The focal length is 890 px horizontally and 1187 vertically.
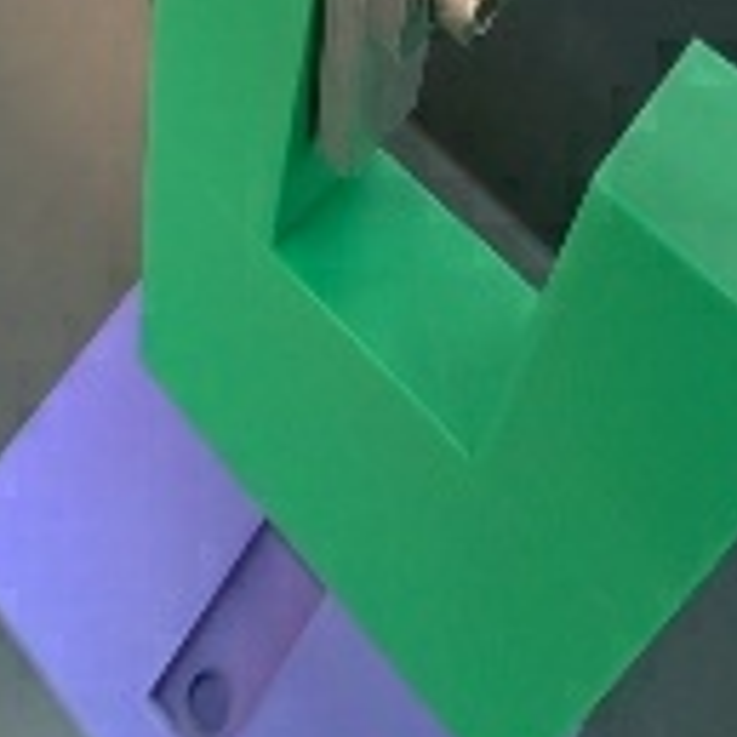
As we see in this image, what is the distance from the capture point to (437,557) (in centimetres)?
15.5

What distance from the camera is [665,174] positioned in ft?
0.355

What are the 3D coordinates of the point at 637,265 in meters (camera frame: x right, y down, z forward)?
(0.030, -0.009, 0.107)

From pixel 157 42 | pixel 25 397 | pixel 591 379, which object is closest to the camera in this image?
pixel 591 379

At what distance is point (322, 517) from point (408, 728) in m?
0.206

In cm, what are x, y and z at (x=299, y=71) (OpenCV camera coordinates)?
(-1.0, -3.2, 12.5)

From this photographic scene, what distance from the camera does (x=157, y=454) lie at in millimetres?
377

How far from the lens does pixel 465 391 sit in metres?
0.144

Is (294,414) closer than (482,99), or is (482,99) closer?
(294,414)

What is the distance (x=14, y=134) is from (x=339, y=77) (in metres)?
0.404

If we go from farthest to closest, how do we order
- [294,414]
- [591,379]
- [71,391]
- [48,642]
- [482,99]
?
[482,99] → [71,391] → [48,642] → [294,414] → [591,379]

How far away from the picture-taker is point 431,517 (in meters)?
0.151

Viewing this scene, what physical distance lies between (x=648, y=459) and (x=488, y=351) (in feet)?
0.120

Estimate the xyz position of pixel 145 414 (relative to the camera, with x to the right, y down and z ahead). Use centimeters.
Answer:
(-9.6, 1.5, 38.2)

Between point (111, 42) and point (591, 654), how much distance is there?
43.6cm

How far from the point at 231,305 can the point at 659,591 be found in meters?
0.077

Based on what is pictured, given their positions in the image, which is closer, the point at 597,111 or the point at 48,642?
the point at 48,642

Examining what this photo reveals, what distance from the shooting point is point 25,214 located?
45.9 centimetres

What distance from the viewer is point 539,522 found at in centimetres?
13.5

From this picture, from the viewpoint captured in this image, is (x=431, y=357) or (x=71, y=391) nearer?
(x=431, y=357)

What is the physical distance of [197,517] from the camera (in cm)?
37.2

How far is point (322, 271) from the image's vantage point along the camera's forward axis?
0.486 feet

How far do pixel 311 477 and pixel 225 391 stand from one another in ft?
0.070
